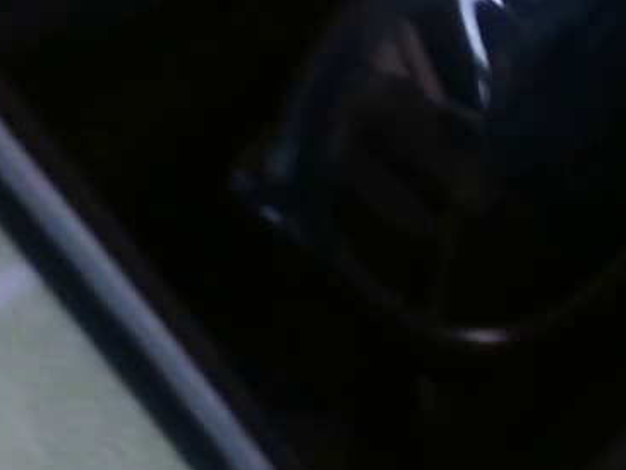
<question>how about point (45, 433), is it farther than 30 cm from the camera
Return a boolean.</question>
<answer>false</answer>
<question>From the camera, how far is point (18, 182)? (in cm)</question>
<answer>10.6 cm</answer>
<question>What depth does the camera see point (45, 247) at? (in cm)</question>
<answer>11.7 cm</answer>
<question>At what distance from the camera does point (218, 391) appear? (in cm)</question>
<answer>8.3 cm</answer>
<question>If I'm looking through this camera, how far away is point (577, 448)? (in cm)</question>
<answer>8.4 cm</answer>
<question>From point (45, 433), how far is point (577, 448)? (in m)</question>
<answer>0.059 m</answer>
